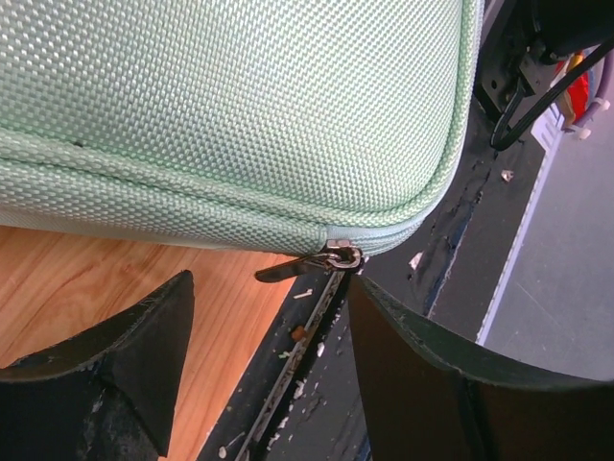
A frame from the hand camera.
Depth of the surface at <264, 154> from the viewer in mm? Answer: 97 millimetres.
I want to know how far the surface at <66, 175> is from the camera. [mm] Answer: 74 millimetres.
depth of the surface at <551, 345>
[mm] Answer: 358 millimetres.
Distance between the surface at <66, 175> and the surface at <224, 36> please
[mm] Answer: 45 millimetres.
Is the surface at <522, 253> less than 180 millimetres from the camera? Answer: No.
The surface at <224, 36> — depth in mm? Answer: 90 millimetres.
